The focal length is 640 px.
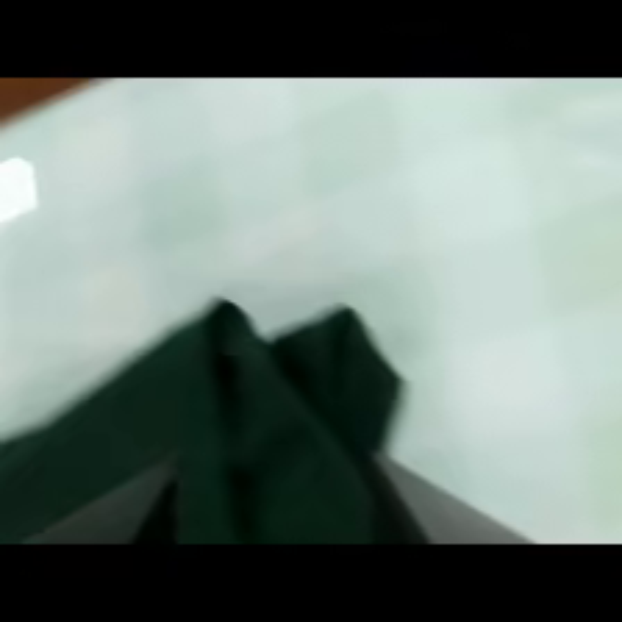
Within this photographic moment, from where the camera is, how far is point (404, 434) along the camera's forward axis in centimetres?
22.8

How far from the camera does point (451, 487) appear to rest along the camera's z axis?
8.73 inches

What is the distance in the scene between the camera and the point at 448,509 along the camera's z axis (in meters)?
0.15

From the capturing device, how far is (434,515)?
5.79 inches

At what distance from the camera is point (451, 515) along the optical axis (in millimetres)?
147

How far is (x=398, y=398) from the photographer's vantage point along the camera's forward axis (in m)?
0.23

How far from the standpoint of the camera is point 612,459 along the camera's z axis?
0.21 meters

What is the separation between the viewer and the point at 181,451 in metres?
0.24
